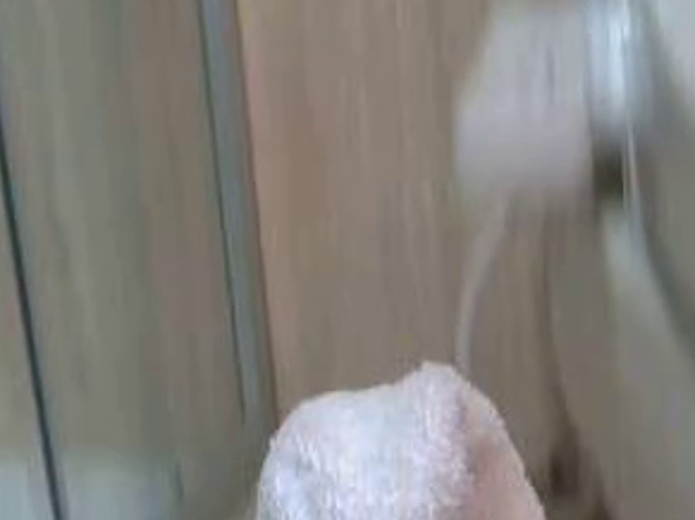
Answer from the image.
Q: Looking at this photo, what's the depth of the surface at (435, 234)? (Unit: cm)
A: About 85.0 cm
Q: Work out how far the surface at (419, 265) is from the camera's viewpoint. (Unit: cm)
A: About 86.1 cm
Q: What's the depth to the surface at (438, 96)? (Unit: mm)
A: About 827 mm
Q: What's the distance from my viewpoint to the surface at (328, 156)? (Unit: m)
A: About 0.864 m
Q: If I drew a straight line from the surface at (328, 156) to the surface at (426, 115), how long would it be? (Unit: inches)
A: About 4.4 in
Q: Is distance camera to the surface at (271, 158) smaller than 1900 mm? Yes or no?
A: Yes
